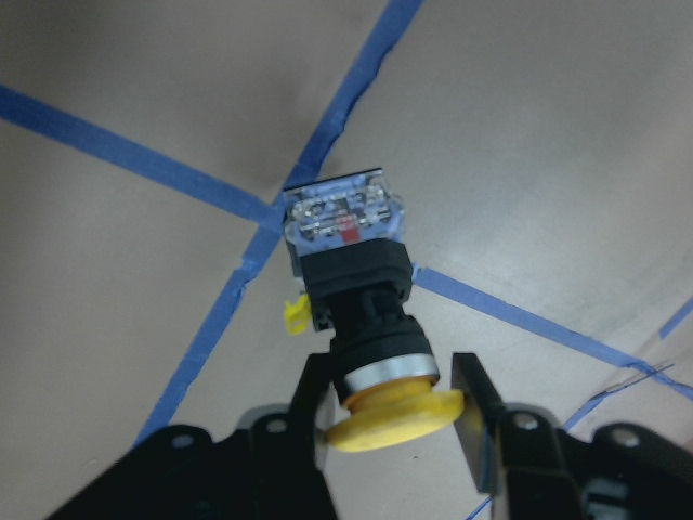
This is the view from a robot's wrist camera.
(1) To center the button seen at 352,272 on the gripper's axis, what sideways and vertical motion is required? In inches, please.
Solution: 0.5 left, 1.5 up
